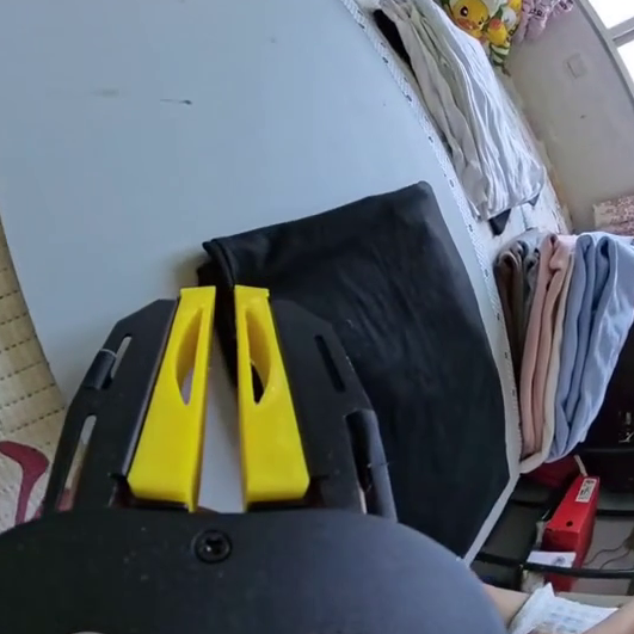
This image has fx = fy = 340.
Prompt: What's the camera's distance to pixel <100, 463>?
Response: 2.2 inches.

Prompt: What's the camera's distance to pixel <435, 44>?
Response: 15.6 inches.

Prompt: What's the camera's distance to pixel <285, 442>?
Response: 2.9 inches.

Prompt: What's the camera's distance to pixel <259, 457>?
Response: 2.7 inches.

Prompt: What's the camera's distance to pixel <129, 521>?
Response: 1.8 inches.

Prompt: What's the camera's distance to pixel <271, 418>?
Response: 3.0 inches.

